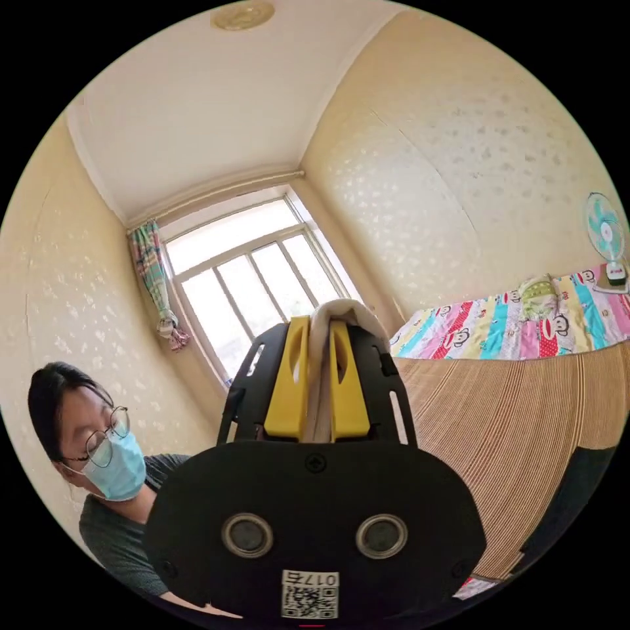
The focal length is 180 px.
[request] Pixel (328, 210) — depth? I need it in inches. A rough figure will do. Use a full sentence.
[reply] Pixel (328, 210) lies at roughly 83 inches from the camera.
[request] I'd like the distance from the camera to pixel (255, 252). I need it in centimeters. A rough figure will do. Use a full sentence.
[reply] Seen from the camera, pixel (255, 252) lies at a depth of 200 centimeters.
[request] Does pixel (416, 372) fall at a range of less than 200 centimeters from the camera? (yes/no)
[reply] Yes
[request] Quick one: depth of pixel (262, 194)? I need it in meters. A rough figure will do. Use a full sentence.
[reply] Pixel (262, 194) appears at a camera distance of 1.95 meters.
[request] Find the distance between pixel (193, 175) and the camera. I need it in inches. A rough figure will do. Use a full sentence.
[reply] Pixel (193, 175) has a depth from the camera of 53 inches.
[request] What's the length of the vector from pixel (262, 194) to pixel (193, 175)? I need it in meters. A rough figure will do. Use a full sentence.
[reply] The 3D distance between pixel (262, 194) and pixel (193, 175) comes to 0.90 meters.
